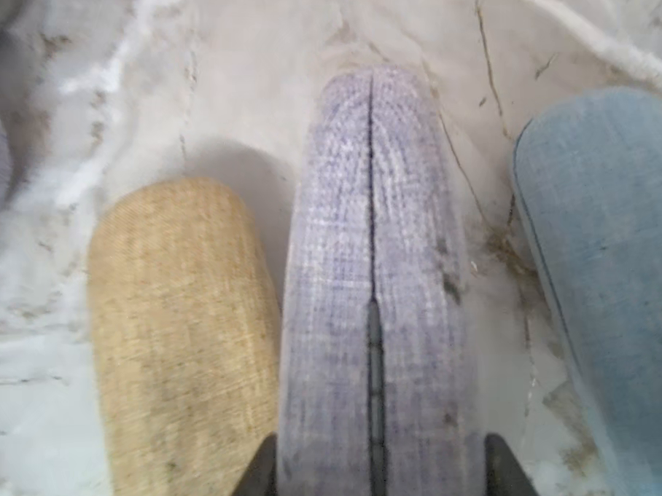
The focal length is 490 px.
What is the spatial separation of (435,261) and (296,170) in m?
0.133

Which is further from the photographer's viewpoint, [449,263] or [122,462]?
[122,462]

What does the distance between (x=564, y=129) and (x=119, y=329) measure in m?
0.160

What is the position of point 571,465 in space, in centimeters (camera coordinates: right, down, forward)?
(8.6, 7.1, 17.6)

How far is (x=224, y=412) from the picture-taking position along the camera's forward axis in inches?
6.35

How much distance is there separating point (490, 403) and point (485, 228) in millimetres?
60

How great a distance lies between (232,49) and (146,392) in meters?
0.130

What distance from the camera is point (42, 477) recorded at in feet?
0.658

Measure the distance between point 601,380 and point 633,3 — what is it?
150 millimetres

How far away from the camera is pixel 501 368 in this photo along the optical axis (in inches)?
7.17

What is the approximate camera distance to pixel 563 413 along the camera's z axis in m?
0.178

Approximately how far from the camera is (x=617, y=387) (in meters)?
0.145

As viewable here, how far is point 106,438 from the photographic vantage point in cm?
16.9

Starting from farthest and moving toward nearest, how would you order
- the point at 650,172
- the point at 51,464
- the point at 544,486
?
the point at 51,464 → the point at 544,486 → the point at 650,172

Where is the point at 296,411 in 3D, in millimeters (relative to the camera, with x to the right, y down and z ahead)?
(-4, 22, 76)

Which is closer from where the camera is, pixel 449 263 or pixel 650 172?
pixel 449 263

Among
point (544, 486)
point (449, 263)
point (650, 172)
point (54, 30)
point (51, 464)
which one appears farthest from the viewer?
point (54, 30)

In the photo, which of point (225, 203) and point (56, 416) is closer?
point (225, 203)

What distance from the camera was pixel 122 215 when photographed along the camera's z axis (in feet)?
0.583

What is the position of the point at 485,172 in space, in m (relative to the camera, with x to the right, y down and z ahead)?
(0.063, -0.029, 0.190)

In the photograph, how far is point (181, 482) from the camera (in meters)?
0.159

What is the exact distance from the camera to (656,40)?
0.186 metres

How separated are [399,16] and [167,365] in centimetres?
15.5
